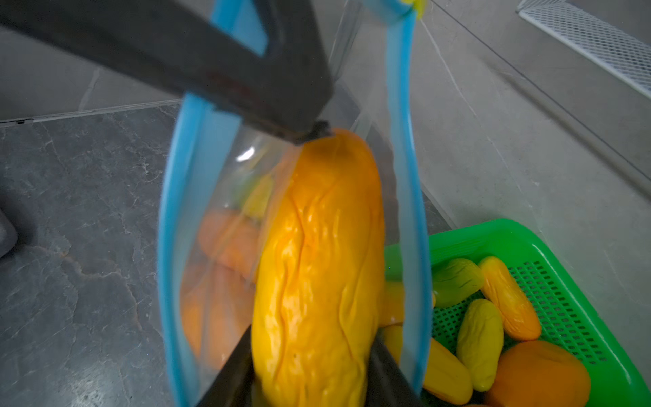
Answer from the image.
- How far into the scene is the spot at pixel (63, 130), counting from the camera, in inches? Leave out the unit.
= 13.8
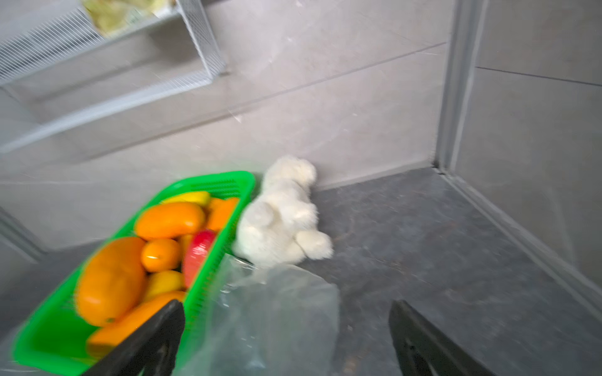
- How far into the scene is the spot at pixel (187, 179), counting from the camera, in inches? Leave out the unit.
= 20.4
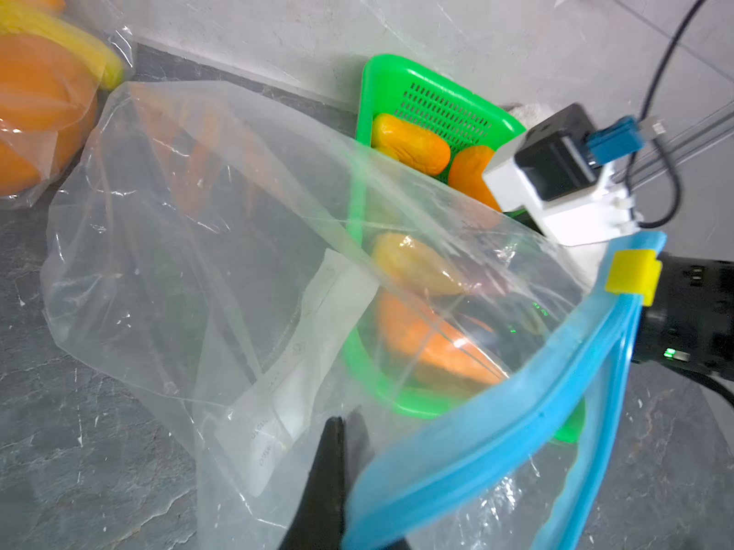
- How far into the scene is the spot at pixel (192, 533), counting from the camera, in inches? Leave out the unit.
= 8.1
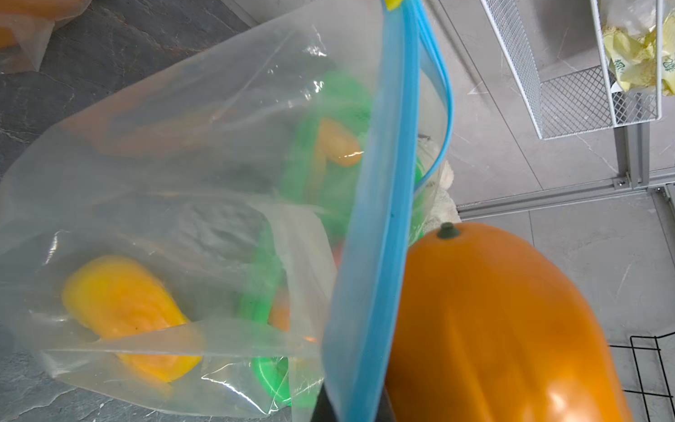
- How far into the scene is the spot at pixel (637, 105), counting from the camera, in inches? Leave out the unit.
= 13.8
